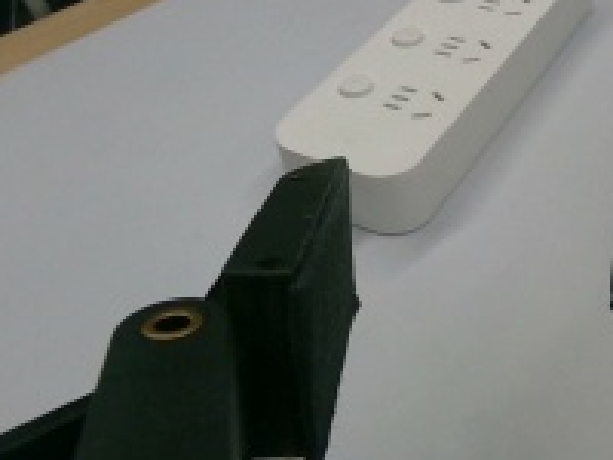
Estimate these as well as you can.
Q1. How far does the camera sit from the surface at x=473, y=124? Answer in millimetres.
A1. 273 mm

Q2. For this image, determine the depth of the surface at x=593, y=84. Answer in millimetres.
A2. 303 mm

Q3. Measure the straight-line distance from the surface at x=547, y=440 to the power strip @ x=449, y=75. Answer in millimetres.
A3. 161 mm

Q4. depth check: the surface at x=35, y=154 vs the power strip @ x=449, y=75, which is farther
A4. The surface at x=35, y=154

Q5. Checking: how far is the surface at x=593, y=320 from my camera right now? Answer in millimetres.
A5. 214 mm

